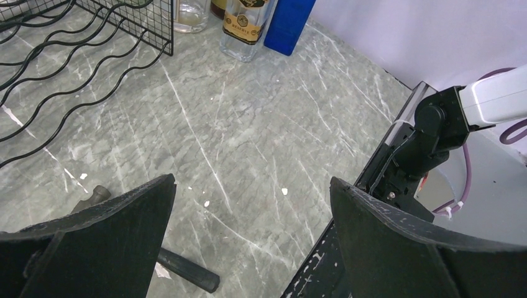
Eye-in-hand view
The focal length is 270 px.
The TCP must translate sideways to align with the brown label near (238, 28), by 3.6 centimetres to the left.
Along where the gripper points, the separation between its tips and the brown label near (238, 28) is 34.8 centimetres.
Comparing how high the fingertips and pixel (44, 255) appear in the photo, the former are higher.
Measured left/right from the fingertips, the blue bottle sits 4.0 centimetres to the right.
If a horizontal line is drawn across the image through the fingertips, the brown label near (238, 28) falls above it.
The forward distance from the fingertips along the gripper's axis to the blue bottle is 40.7 centimetres.
